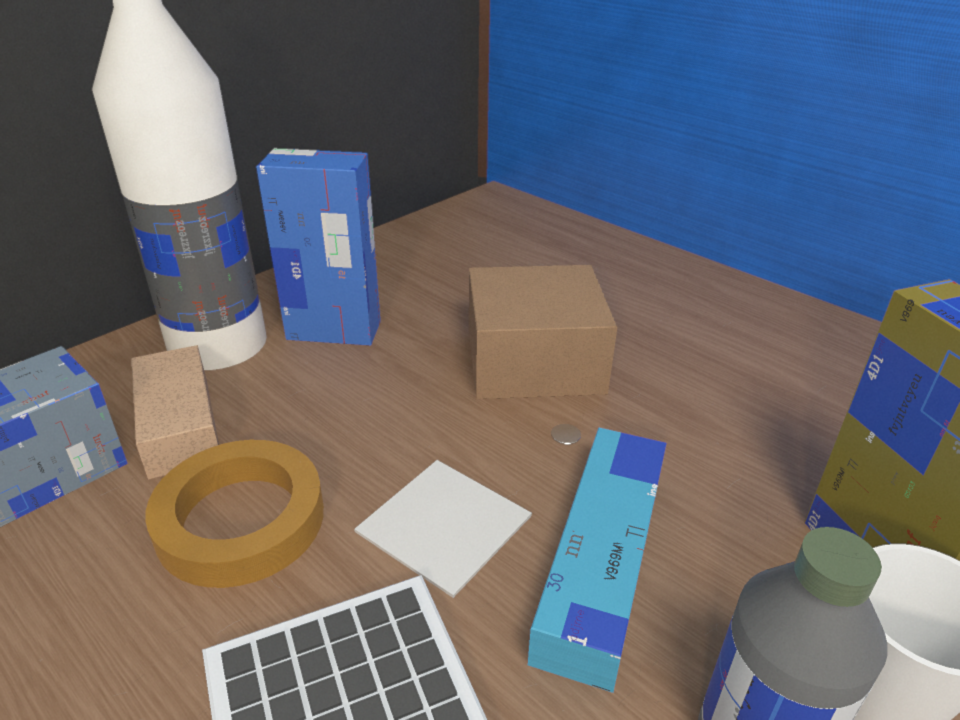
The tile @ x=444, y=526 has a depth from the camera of 0.498 m.
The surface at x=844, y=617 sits 0.296 m from the camera.
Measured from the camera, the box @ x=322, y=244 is 0.623 m away.
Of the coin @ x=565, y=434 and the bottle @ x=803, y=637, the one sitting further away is the coin.
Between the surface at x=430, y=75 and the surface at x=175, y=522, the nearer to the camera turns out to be the surface at x=175, y=522.
